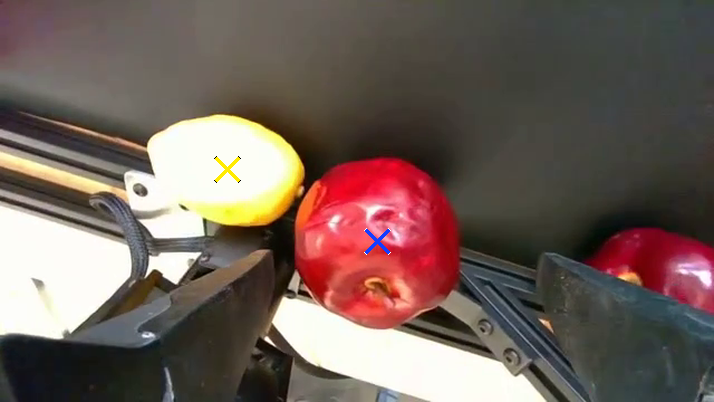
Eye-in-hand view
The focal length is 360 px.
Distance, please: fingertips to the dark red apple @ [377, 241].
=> 1.8cm
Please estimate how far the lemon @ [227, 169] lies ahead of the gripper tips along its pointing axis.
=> 7.0cm
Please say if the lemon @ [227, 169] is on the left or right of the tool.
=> left
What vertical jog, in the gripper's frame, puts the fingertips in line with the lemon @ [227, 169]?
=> 1.3cm up
